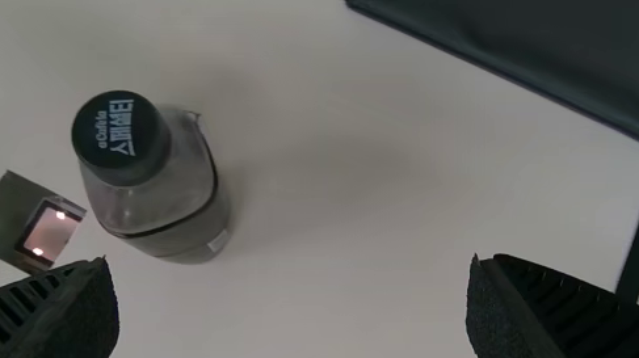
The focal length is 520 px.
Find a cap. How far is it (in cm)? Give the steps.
Location: (120, 130)
Endpoints: (87, 102), (156, 172)
Apparent size = sqrt((156 - 87)**2 + (172 - 102)**2) = 98 px
Physical size ~ 4.1 cm
Distance from the camera = focal length * physical size / apparent size = 520 * 4.1 / 98 = 21.8 cm
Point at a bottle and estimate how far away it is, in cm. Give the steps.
Location: (151, 180)
Endpoints: (90, 198), (211, 158)
Apparent size = sqrt((211 - 90)**2 + (198 - 158)**2) = 127 px
Physical size ~ 6.1 cm
Distance from the camera = focal length * physical size / apparent size = 520 * 6.1 / 127 = 25.0 cm
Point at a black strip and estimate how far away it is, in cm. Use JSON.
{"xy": [635, 268], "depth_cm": 38.8}
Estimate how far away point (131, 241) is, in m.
0.269
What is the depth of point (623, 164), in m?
0.407
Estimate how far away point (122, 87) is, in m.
0.395
